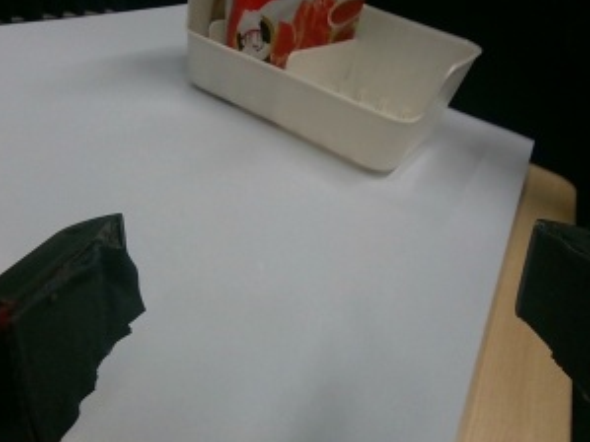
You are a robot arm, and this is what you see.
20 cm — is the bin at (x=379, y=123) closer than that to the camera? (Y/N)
N.
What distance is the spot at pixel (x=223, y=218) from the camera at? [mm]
I'd say 261 mm.
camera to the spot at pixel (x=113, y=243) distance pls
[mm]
79 mm or so.
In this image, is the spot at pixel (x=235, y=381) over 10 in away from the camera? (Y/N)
N.
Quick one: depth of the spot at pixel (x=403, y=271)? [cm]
The camera is 26.1 cm from the spot at pixel (x=403, y=271).
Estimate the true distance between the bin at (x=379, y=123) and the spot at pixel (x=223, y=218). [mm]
136 mm
